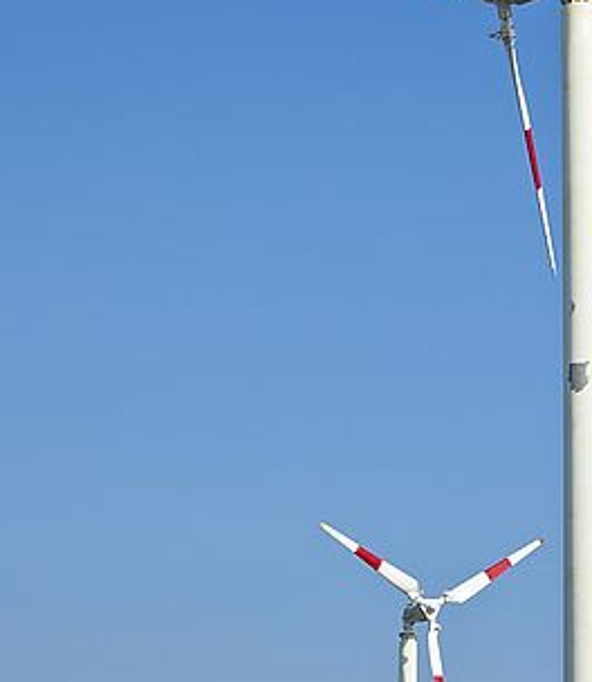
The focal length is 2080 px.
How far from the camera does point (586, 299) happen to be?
32.5 m

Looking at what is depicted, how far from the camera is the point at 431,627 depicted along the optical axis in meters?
65.4

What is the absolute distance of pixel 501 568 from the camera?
6693 centimetres

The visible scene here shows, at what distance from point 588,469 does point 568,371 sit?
5.28 ft

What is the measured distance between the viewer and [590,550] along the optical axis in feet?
103

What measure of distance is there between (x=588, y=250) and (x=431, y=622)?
113 feet

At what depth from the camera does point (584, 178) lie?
33436mm

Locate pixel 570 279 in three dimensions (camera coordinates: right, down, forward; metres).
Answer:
(4.35, -0.98, 32.77)

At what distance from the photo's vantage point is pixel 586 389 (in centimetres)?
3214

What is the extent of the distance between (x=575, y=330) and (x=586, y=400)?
1.13 metres

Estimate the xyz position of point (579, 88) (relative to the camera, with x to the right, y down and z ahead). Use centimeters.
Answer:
(467, -416, 3415)

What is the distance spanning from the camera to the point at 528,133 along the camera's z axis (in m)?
42.1

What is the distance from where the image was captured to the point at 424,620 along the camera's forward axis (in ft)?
217

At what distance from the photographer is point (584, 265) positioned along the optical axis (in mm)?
32732

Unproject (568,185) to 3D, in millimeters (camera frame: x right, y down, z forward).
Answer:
(4405, -2520, 33508)

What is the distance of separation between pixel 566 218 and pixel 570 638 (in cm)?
679
